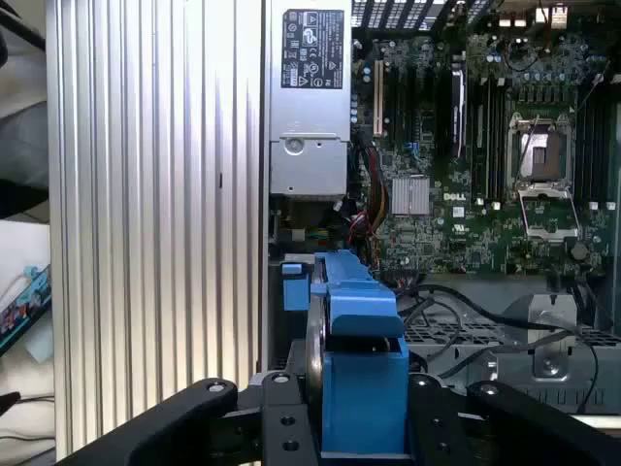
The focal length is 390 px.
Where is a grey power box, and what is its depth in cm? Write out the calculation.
Location: (311, 29)
Edge pixels: (270, 99), (350, 99)
Apparent span = 350 - 270 = 80 px
True span ≈ 6.6 cm
Depth = focal length · true span / apparent span = 390 · 6.6 / 80 = 32.2 cm
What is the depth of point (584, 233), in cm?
45.6
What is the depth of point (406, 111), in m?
0.455
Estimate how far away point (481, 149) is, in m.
0.449
